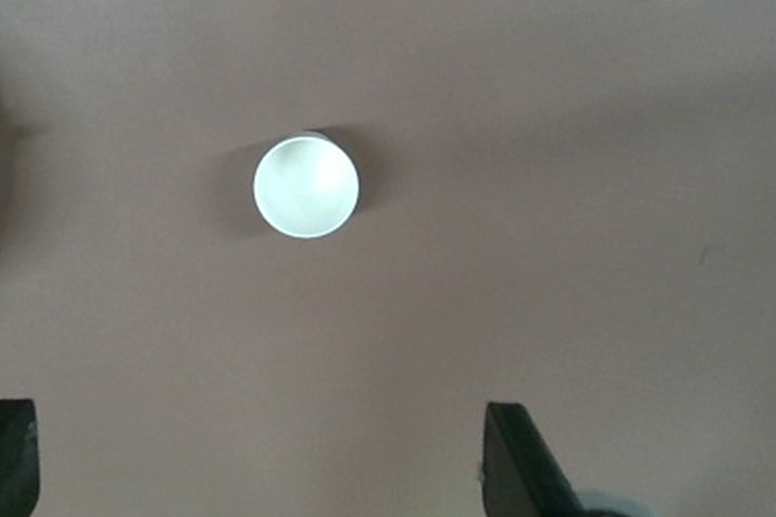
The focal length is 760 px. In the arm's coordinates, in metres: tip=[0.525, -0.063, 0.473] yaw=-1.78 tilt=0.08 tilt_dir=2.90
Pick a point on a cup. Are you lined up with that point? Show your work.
Cup: pixel (308, 177)
Spot straight below the gripper: (295, 146)
Error right in the image ≈ 0.010 m
Error up in the image ≈ -0.022 m
Image right, in the arm's axes = (cos(yaw), sin(yaw)) = (cos(-1.78), sin(-1.78)) = (-0.208, -0.978)
Image up, in the arm's axes = (-sin(yaw), cos(yaw)) = (0.978, -0.208)
Move = error right × image right + error up × image up = 0.010 × (-0.208, -0.978) + (-0.022) × (0.978, -0.208) = (-0.024, -0.005) m
Goal = tip + move = (0.525, -0.063) + (-0.024, -0.005) = (0.501, -0.068) m
Length of the move = √((-0.024)² + (-0.005)²) = 0.025 m
Lined up (within 0.02 m)? 0.025 ≥ 0.02, so no
